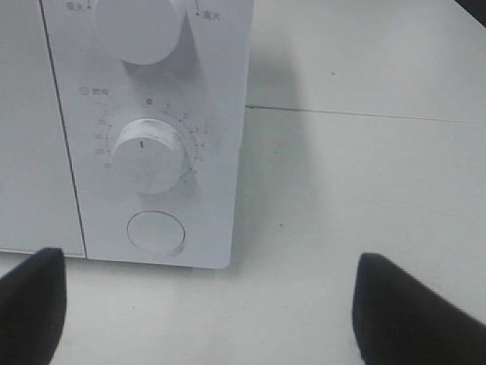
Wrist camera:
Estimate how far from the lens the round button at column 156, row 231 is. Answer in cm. I'd estimate 28.3 cm.
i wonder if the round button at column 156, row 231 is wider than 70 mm nope
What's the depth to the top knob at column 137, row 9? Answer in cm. Looks like 19.3 cm.
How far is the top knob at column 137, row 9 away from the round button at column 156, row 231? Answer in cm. Estimated: 13.9 cm.
